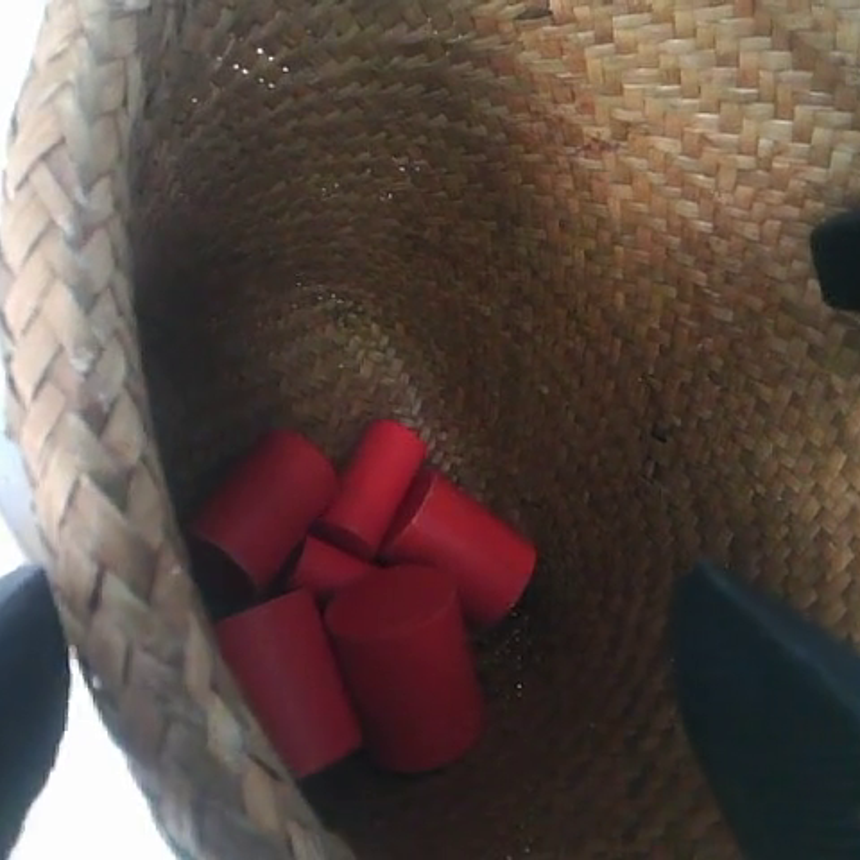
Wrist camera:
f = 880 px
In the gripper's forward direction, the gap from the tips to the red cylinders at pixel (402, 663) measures 103mm.
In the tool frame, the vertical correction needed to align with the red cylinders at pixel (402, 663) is 86mm down.
